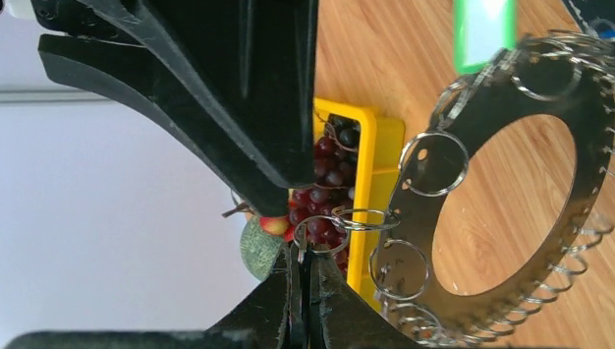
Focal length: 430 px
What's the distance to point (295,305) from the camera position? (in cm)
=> It's about 9.1 centimeters away.
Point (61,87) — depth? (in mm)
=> Approximately 893 millimeters.
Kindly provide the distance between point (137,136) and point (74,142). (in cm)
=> It's about 12.3 centimeters.
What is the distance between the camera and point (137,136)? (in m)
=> Close to 0.932 meters.
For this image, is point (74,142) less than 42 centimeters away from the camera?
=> No.
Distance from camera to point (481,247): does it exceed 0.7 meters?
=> No.
